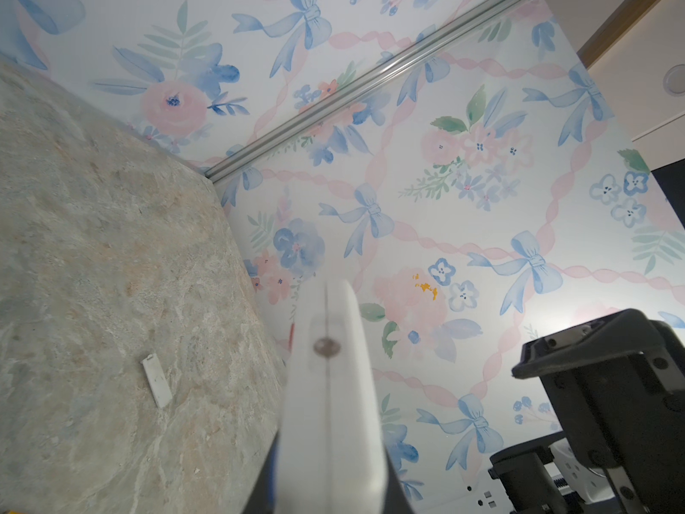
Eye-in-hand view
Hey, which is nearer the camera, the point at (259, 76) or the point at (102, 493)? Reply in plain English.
The point at (102, 493) is closest.
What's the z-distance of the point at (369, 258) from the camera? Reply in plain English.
Looks like 30.0 inches.
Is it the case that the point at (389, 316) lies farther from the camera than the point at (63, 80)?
yep
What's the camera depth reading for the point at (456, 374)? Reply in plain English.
Depth: 28.4 inches.
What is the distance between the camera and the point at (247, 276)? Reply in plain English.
Looks like 28.8 inches.
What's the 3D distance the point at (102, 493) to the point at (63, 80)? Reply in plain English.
About 20.6 inches.
